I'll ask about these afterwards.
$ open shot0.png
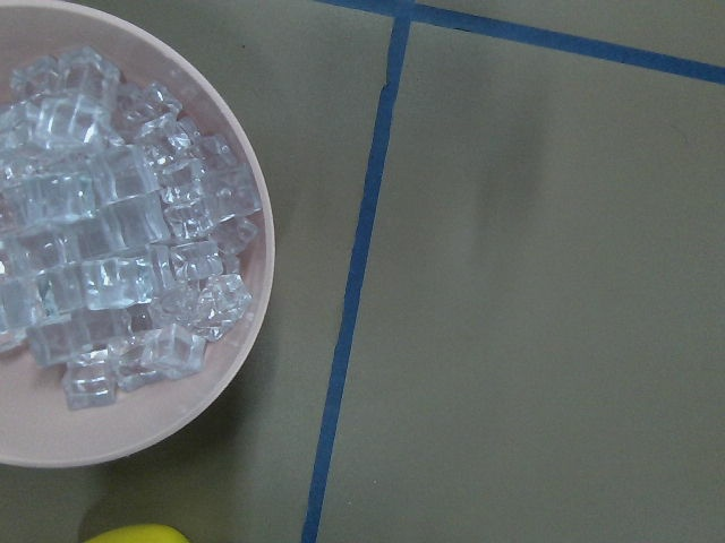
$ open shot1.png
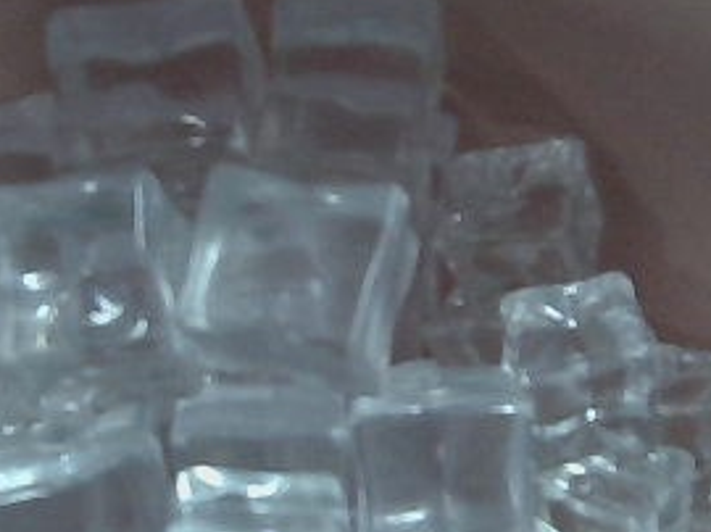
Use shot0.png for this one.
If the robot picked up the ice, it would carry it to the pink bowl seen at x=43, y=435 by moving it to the left in the frame.
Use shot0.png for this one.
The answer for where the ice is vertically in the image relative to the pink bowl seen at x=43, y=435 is up.
